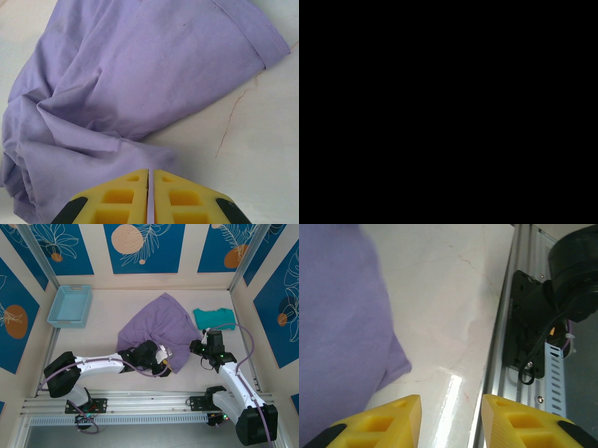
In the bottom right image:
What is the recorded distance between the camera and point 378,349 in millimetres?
200

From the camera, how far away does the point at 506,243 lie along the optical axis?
0.383 metres

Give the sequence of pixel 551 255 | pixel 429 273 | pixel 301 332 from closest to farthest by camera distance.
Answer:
1. pixel 301 332
2. pixel 551 255
3. pixel 429 273

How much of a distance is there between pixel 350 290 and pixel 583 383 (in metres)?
0.383

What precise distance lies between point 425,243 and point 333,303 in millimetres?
169

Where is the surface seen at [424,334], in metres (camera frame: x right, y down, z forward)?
(-0.030, -0.002, 0.228)

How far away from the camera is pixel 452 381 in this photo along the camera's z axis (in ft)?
0.715

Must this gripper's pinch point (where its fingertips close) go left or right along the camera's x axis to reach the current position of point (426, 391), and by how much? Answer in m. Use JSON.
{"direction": "left", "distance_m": 0.026}

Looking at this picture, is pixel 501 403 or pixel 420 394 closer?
pixel 501 403

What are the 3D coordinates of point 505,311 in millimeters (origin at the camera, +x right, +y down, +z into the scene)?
(92, -39, 298)

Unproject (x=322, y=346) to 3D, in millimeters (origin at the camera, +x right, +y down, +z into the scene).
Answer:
(-125, 10, 180)

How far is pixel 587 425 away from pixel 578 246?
10.10 inches

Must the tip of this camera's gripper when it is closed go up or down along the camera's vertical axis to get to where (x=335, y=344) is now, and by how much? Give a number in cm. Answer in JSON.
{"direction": "up", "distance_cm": 2.6}

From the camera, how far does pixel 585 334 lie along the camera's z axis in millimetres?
371

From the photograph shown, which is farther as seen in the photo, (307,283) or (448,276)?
(448,276)

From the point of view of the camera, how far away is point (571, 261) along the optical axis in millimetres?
190

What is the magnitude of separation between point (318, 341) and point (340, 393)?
5.7 cm

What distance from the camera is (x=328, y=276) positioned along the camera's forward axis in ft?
0.689

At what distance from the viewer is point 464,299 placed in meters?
0.276

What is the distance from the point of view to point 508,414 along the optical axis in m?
0.070

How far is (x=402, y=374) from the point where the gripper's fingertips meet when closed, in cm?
11.8

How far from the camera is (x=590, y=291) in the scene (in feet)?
0.595

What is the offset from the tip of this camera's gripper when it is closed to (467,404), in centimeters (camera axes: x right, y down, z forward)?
(2.0, 4.5, 12.0)

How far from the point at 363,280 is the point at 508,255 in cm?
28.1

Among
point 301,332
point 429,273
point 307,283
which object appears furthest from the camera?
point 429,273

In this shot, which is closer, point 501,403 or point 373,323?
point 501,403

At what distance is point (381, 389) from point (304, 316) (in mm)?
108
